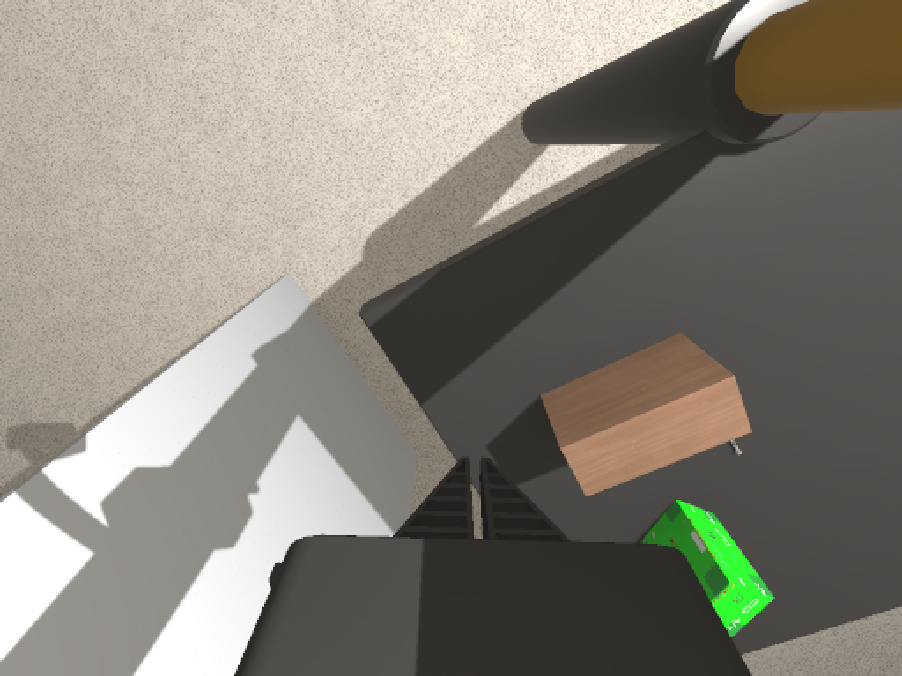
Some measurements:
what in-plane offset gets the end effector aligned with the box at pixel (714,562) in the wrist cam view
(in mm) Answer: Right 212 mm, down 206 mm
Would you say the end effector should go up or down, in its camera view, to point directly at pixel (747,254)? Answer: Up
What is the lateral distance, with direction, from the gripper tips to the block at pixel (645,412), in mm? Answer: Right 125 mm
fingers -> pixel (34,573): lateral, vertical, depth, in mm? Answer: Left 367 mm, down 218 mm, forward 119 mm
Test item: indicate whether pixel (684,268) is located left or right of the gripper. Answer: Right
In the gripper's own coordinates, how far up or down is pixel (684,268) from its approach axis, in mm? Answer: Up 30 mm
